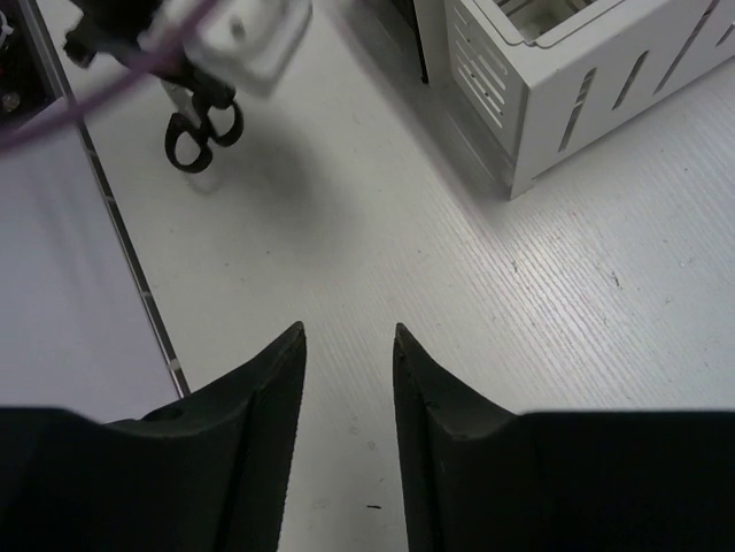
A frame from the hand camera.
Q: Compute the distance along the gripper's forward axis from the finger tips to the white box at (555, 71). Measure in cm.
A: Still 9.9 centimetres.
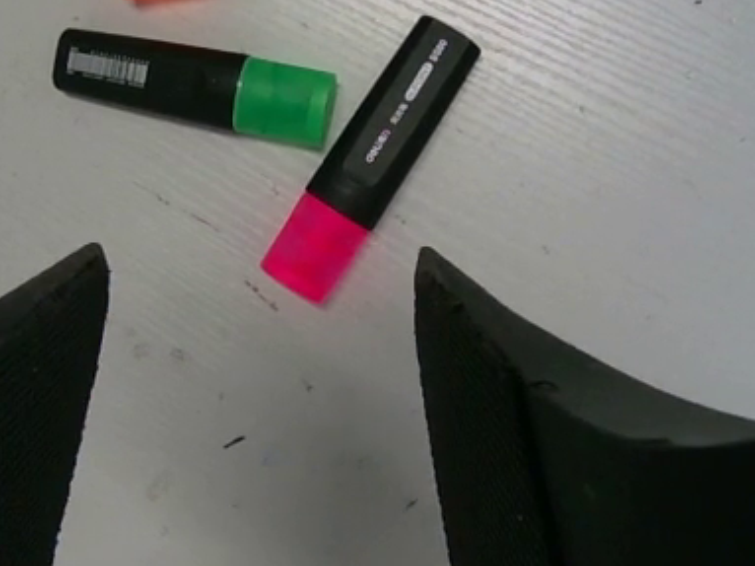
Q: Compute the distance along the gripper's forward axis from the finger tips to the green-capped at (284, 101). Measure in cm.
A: Still 10.6 centimetres.
